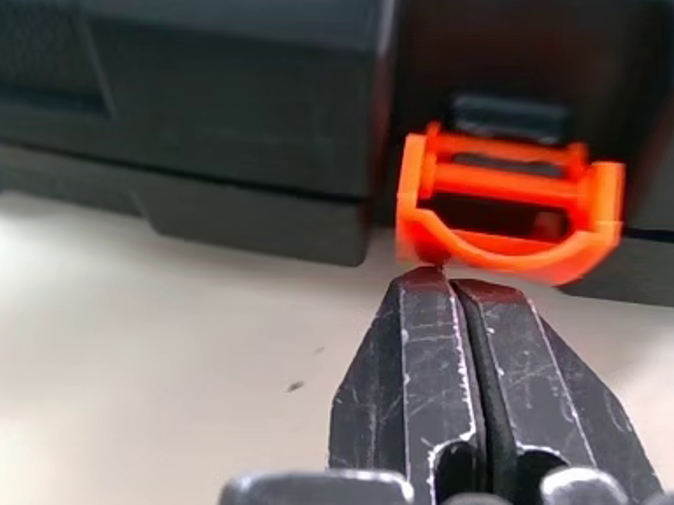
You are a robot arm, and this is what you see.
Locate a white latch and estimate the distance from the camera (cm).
This photo doesn't show any white latch.
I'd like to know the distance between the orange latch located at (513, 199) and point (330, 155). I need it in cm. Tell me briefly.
The distance from the orange latch located at (513, 199) to point (330, 155) is 2.5 centimetres.
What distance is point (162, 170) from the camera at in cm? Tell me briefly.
Relative to the camera, point (162, 170) sits at a depth of 10.9 centimetres.
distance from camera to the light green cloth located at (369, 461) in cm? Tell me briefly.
I can't answer that: there isn't a light green cloth in the photo.
